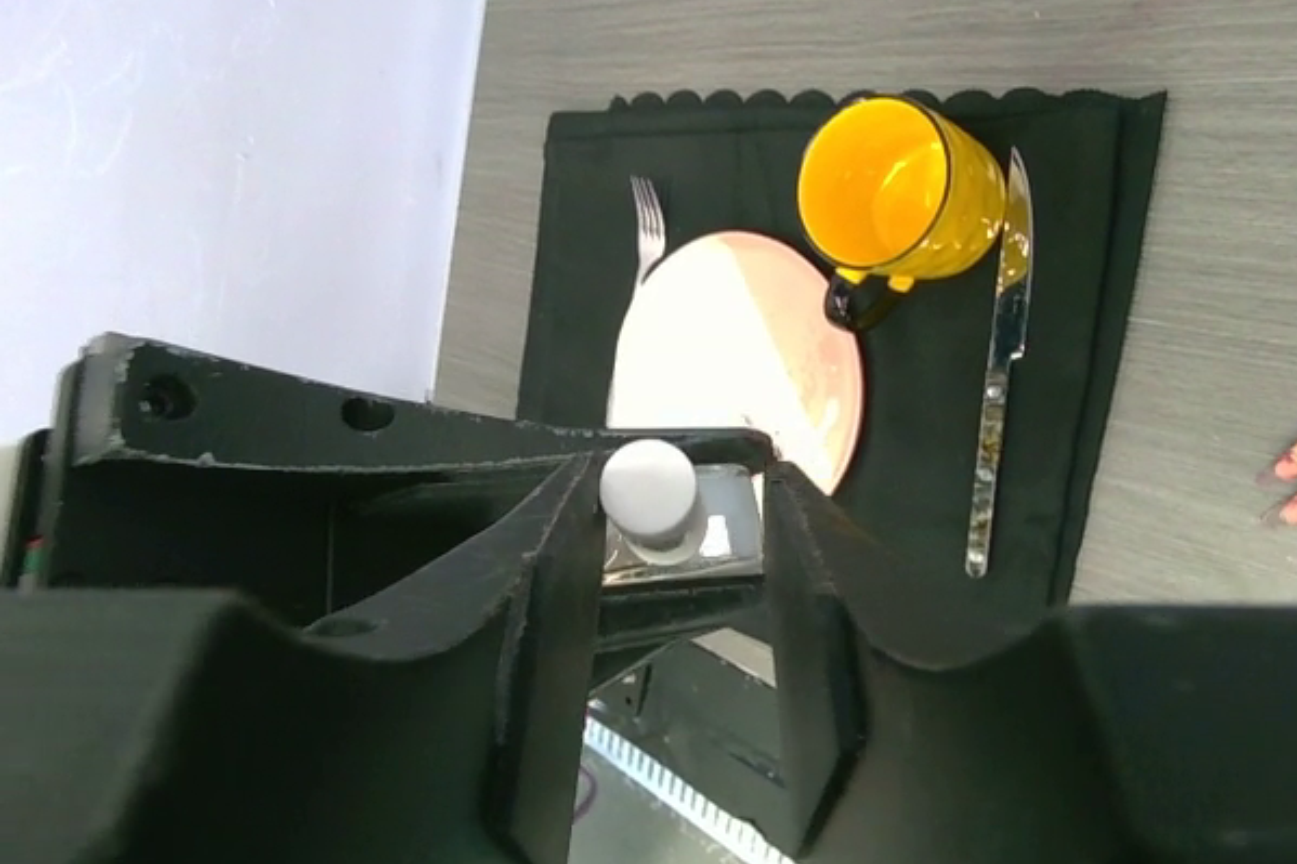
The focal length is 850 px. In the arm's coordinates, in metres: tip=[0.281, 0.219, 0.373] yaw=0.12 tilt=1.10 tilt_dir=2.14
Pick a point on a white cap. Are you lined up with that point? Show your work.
White cap: pixel (648, 486)
Spot straight below the gripper: (1159, 441)
Offset right in the picture ~ 0.006 m, after correcting for the viewing angle (in raw pixels, the point is left of the landing spot)
Offset up in the picture ~ -0.001 m
Picture right, in the arm's axes = (cos(yaw), sin(yaw)) = (cos(0.12), sin(0.12)) = (0.993, 0.120)
Picture up, in the arm's axes = (-sin(yaw), cos(yaw)) = (-0.120, 0.993)
Move = offset right * picture right + offset up * picture up = 0.006 * (0.993, 0.120) + (-0.001) * (-0.120, 0.993) = (0.006, 0.000) m
New position = tip + move = (0.281, 0.219) + (0.006, 0.000) = (0.287, 0.219) m
Length of the move = sqrt(0.006**2 + 0.000**2) = 0.006 m
Lined up (within 0.02 m)? 0.006 < 0.02, so yes
